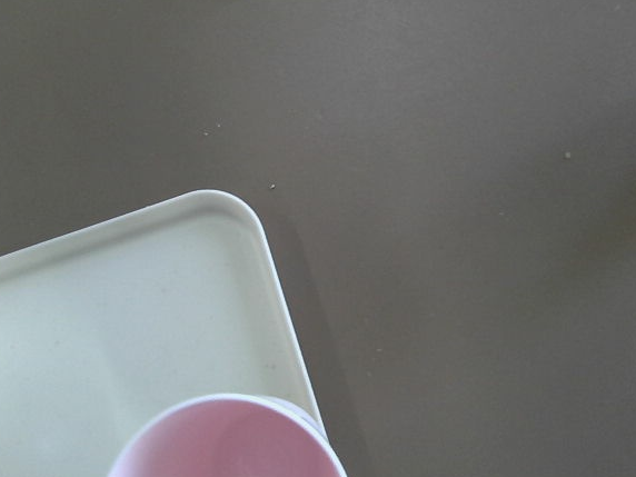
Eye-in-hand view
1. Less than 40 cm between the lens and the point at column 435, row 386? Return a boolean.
true
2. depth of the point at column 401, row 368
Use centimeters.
27.2 cm
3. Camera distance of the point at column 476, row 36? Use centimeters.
30.1 cm
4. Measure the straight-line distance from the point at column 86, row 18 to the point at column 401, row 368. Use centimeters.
29.2 cm
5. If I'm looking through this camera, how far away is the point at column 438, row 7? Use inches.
12.0 in
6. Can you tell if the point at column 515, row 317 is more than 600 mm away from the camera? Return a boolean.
false
